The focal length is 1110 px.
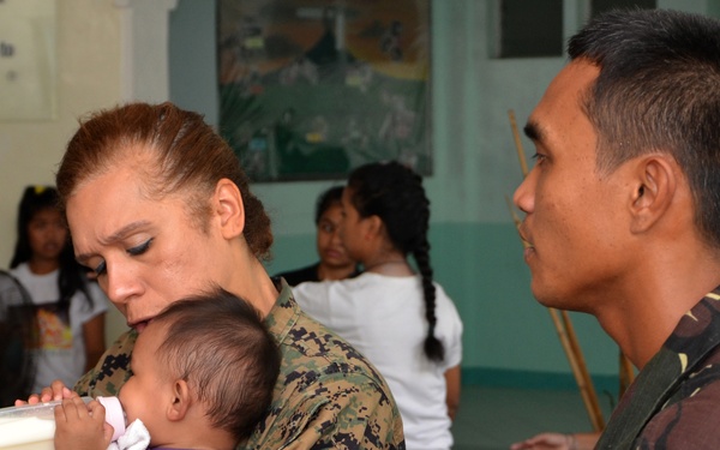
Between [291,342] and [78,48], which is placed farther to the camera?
[78,48]

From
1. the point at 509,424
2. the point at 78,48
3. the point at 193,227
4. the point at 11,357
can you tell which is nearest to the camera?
the point at 193,227

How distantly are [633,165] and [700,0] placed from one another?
5.99 metres

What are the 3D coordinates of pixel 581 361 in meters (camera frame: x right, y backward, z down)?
(0.65, -3.30, 0.40)

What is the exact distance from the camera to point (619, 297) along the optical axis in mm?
1386

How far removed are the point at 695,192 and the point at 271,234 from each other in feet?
2.66

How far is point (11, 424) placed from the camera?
1.39 meters

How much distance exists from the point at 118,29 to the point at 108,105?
0.29 metres

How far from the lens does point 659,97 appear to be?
1.36m

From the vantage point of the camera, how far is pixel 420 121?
734 cm

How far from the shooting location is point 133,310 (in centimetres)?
168

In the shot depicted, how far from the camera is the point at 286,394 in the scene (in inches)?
64.9

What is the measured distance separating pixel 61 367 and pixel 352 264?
1.15 m

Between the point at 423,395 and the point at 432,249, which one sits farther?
the point at 432,249

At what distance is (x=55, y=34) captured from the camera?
163 inches

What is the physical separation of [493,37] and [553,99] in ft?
19.9

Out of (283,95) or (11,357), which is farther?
(283,95)

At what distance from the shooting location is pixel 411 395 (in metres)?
3.47

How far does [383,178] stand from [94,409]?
2.21 metres

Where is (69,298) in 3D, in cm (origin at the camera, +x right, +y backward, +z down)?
(-104, -398, 26)

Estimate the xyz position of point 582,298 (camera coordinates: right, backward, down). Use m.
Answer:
(0.29, -1.44, 0.09)

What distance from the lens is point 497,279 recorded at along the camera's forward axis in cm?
747

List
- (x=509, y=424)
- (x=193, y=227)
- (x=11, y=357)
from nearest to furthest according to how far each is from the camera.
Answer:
1. (x=193, y=227)
2. (x=11, y=357)
3. (x=509, y=424)
